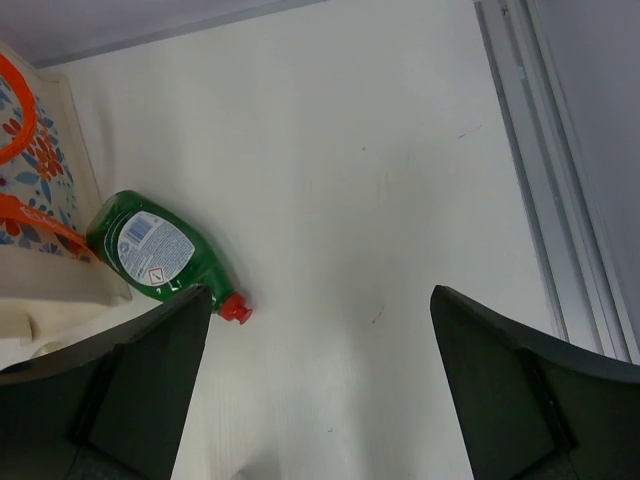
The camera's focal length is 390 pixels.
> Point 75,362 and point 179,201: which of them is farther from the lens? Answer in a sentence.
That's point 179,201.
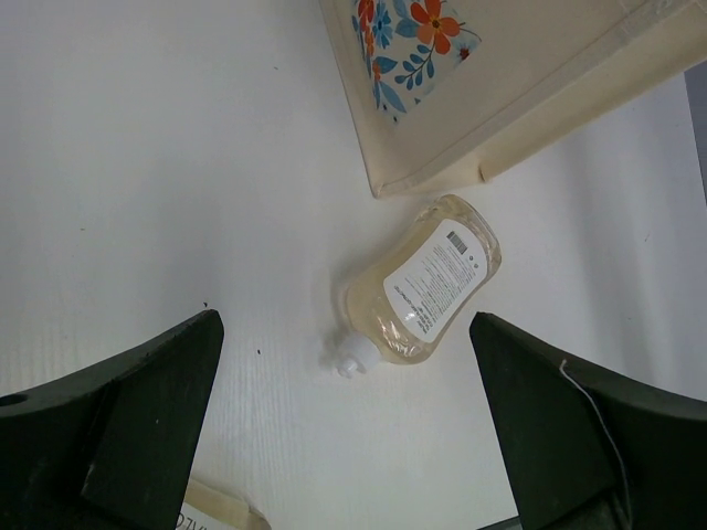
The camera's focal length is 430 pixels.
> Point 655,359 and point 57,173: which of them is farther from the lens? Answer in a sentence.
That's point 655,359.
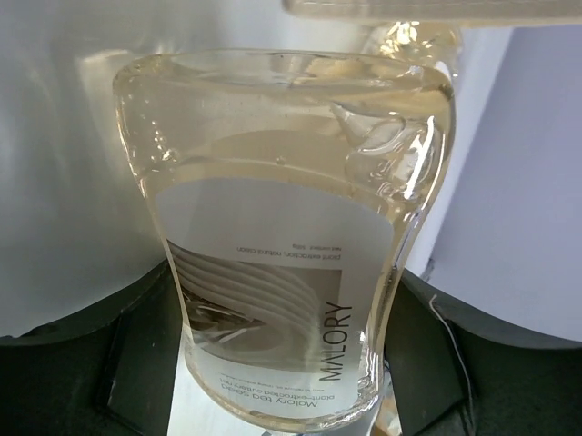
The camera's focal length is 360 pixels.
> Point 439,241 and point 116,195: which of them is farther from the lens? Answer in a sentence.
That's point 439,241.
